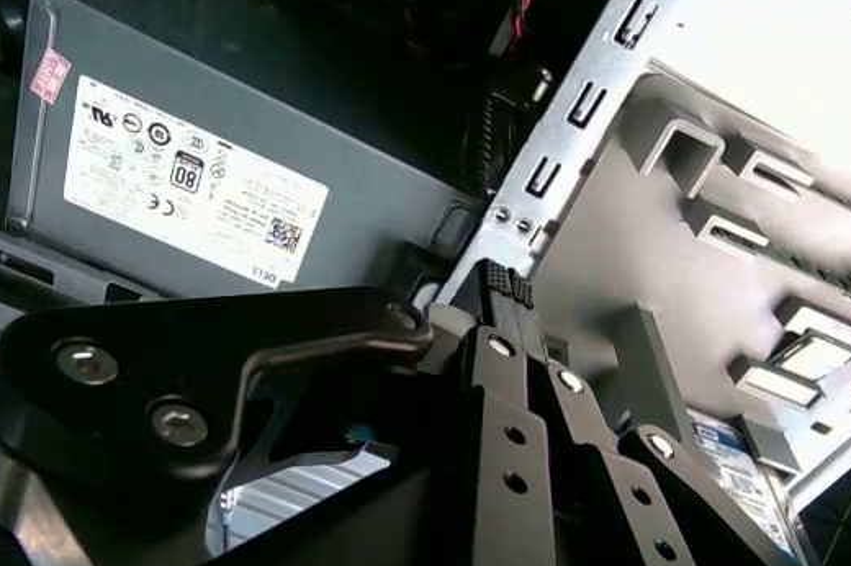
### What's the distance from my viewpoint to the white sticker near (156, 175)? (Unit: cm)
The white sticker near (156, 175) appears at a camera distance of 20.0 cm.

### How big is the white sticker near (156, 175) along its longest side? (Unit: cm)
In the real world, the longest dimension of the white sticker near (156, 175) is about 7.7 cm.

